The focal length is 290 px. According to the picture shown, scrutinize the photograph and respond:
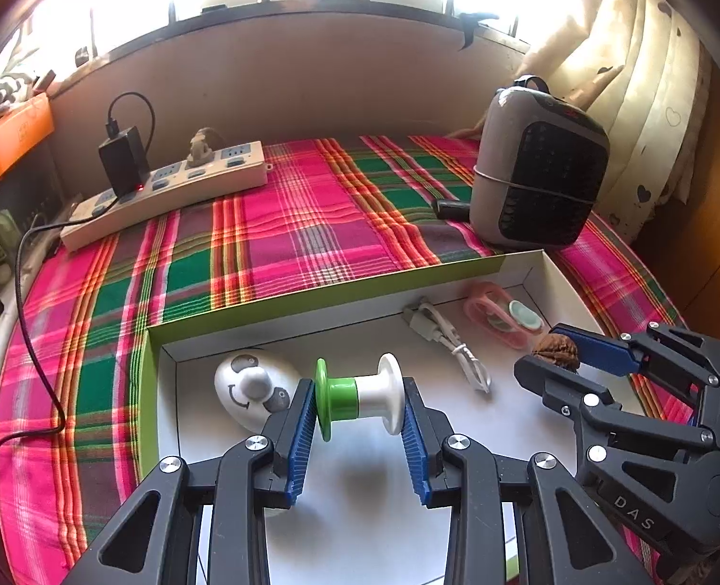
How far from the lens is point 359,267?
196 mm

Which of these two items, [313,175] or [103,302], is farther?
[313,175]

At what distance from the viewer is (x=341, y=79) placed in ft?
1.136

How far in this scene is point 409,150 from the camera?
352mm

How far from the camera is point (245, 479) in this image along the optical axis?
0.059 m

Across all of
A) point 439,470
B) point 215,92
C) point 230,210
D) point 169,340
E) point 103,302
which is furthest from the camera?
point 215,92

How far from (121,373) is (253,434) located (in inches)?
3.91

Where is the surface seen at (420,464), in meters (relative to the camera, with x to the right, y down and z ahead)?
(0.017, 0.048, 0.071)

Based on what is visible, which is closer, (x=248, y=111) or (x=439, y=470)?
(x=439, y=470)

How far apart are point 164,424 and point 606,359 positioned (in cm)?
22.1

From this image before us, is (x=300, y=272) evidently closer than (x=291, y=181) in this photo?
Yes

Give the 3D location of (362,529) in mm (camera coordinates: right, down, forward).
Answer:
(2, 100, 95)

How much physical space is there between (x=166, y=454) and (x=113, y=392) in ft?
0.225

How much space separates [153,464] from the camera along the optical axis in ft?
0.264

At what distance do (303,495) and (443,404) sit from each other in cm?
8.0

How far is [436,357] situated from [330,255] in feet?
0.328

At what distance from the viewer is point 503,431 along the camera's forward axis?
0.414ft

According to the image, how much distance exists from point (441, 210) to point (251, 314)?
18.6 centimetres

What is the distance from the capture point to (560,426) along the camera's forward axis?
126 millimetres

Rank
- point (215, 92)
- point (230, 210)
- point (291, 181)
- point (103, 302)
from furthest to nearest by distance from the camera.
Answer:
point (215, 92) > point (291, 181) > point (230, 210) > point (103, 302)

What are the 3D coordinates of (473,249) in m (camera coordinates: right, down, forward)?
(0.090, -0.035, 0.219)

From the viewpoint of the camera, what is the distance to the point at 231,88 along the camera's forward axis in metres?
0.312

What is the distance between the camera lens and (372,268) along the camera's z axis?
0.644 feet
